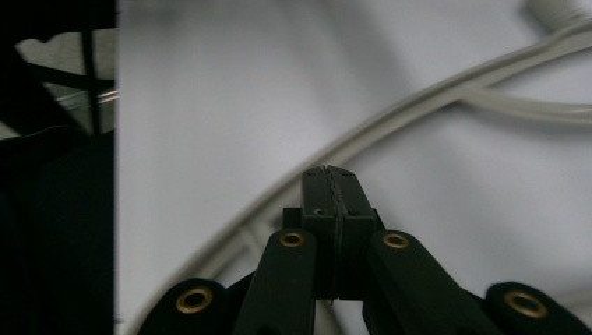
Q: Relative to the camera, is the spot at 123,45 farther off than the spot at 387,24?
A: yes
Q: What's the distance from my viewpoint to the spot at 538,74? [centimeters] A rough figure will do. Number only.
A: 17
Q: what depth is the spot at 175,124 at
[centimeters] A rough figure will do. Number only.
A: 19
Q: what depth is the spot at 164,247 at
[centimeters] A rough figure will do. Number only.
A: 16
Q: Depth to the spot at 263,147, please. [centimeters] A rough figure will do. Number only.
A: 17
